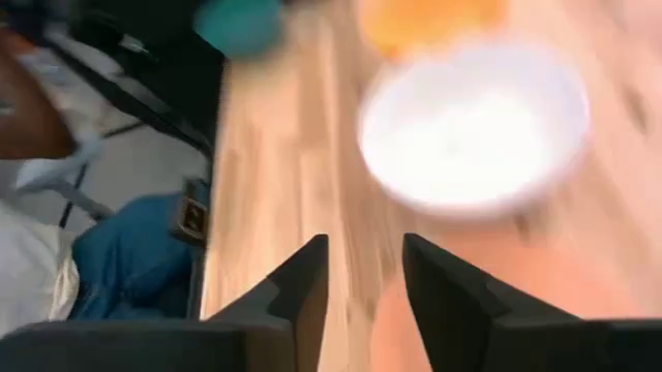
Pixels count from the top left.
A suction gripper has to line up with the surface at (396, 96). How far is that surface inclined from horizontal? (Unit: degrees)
Approximately 60 degrees
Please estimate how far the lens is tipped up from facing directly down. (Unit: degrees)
Approximately 35 degrees
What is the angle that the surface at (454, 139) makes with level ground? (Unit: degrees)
Approximately 9 degrees
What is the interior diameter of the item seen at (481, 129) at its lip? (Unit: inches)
Approximately 6.3 inches
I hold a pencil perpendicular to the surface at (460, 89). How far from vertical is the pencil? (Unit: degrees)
Approximately 59 degrees
